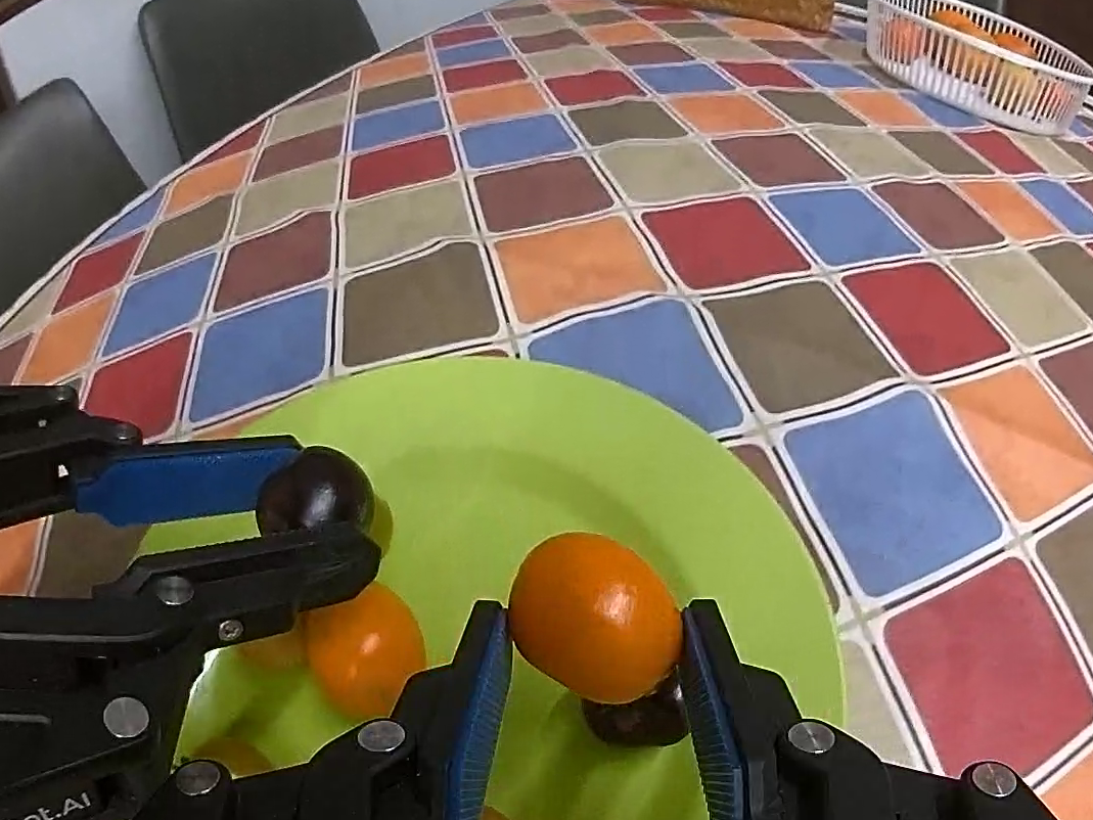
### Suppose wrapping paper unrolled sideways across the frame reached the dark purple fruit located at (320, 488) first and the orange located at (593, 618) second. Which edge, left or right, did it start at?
Left

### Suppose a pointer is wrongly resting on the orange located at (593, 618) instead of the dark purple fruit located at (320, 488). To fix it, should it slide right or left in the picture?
Left

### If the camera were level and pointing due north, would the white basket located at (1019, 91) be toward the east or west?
East

